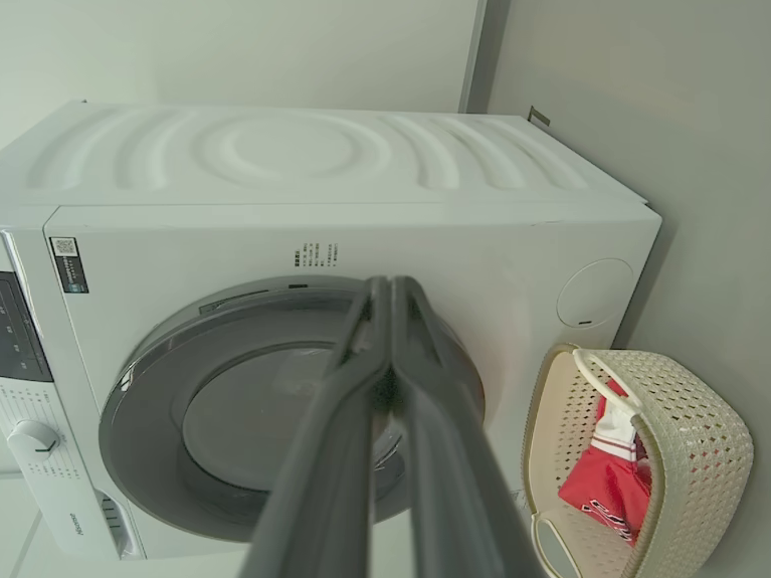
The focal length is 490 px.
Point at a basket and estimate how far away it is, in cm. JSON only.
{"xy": [692, 431], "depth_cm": 44.3}
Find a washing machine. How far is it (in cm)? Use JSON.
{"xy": [156, 245], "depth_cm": 50.2}
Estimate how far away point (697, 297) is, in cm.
52.3
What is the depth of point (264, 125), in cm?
72.7
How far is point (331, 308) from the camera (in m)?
0.52
